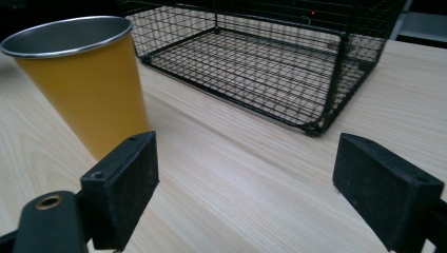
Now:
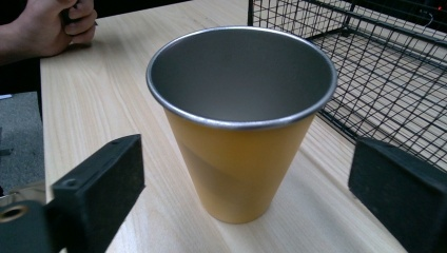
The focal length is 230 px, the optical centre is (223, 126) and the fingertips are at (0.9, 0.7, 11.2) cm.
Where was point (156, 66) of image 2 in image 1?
[10, 42]
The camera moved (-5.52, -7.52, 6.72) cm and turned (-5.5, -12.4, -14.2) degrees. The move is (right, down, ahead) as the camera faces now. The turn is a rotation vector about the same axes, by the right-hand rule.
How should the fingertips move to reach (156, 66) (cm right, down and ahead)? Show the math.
Match in image 1: (10, 42)
Lens distortion: small
Without the rotation = (10, 42) rotated by (5.5, 12.4, 14.2) degrees = (106, -9)
Parallax in y = -9 - 66 = -75 px
Pixels from centre = -9 - 126 = -135 px
Depth = (focal length * move down - pixels from centre * move ahead) / parallax = (230 * (-7.52) - (-135) * 6.72) / (-75) = (-1729.6 - (-907.2)) / (-75) = -822.4 / (-75) = 11.0 cm
Right of the camera = (x - centre x) * depth / focal length = (156 - 223) * 11.0 / 230 = -3.2 cm
Down from the camera = (y - centre y) * depth / focal length = (66 - 126) * 11.0 / 230 = -2.9 cm
From the fingertips = (right, down, depth) - fingertips = (-3.2, -2.9, 11.0) - (0.9, 0.7, 11.2) = (-4.1, -3.6, -0.2) cm
Between the fingers? no
